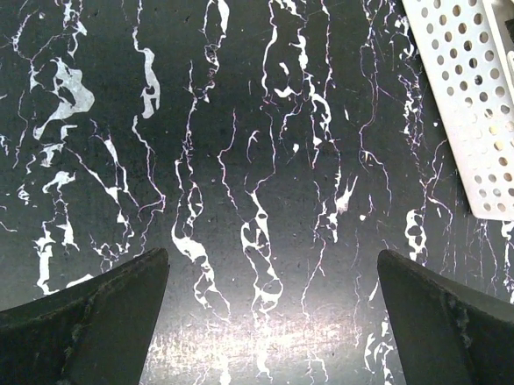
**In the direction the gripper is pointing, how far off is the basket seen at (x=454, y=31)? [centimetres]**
22.2cm more.

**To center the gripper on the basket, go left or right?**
The basket? right.

